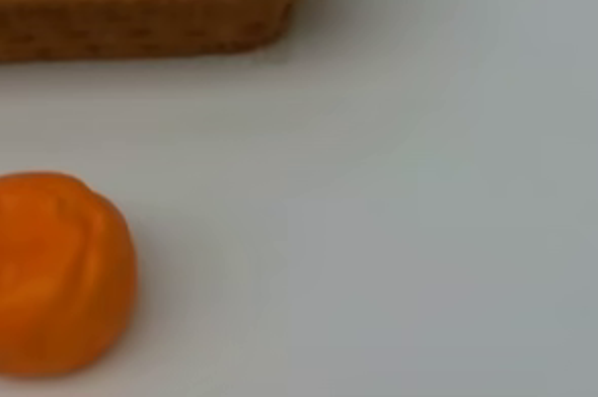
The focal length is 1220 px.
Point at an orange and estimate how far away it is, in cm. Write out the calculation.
Position in the image: (27, 268)
Opposite edges: (26, 175), (26, 375)
Span in pixels = 375 − 175 = 200 px
Physical span ≈ 7.2 cm
Depth = focal length × physical span ÷ span in pixels = 1220 × 7.2 ÷ 200 = 43.9 cm
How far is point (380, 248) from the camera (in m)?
0.482
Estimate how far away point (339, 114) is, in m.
0.532
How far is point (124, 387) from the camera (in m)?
0.441
